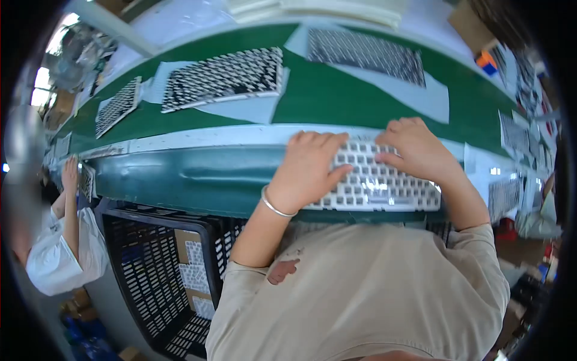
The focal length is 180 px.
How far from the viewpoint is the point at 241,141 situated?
0.356 m

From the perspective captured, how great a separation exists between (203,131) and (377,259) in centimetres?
40.6

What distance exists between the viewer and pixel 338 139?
0.902ft

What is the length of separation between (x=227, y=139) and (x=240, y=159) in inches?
2.13

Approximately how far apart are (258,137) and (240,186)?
0.101 meters

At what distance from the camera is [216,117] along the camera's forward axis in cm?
42.8

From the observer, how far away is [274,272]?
0.834 feet

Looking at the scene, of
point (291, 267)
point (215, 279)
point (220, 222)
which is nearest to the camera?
point (291, 267)

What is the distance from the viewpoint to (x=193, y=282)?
2.256ft

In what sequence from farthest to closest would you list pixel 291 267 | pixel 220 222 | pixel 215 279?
1. pixel 220 222
2. pixel 215 279
3. pixel 291 267

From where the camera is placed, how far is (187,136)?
14.82 inches

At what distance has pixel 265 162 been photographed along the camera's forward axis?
0.345m

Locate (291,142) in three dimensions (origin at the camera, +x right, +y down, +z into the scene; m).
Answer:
(0.008, -0.066, 0.291)

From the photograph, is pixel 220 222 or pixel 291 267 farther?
pixel 220 222

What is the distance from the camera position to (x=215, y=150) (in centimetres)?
36.4

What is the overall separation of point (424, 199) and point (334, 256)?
0.782 ft

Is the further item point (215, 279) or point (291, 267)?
point (215, 279)

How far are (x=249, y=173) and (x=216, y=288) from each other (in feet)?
0.824

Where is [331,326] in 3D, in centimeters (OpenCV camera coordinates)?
(4.5, 14.2, 13.8)

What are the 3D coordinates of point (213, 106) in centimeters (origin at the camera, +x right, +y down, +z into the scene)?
(-16.7, -17.5, 37.0)

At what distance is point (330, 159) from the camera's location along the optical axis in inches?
10.14

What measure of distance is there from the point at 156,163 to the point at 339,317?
1.668ft
